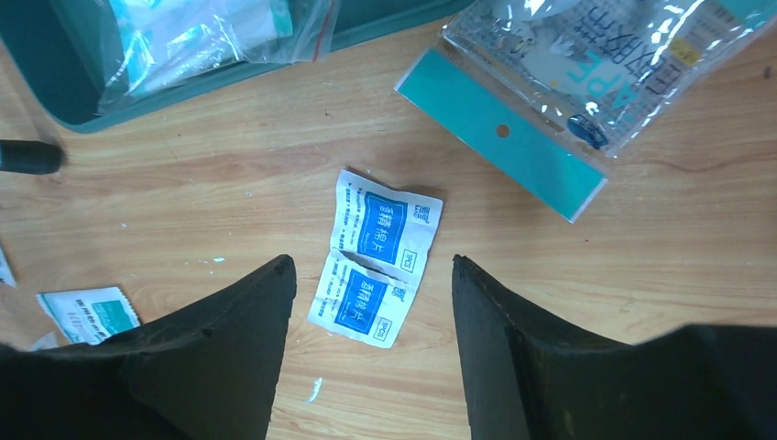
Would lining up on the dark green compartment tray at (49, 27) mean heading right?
Nope
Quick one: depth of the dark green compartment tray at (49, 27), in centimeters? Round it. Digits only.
18
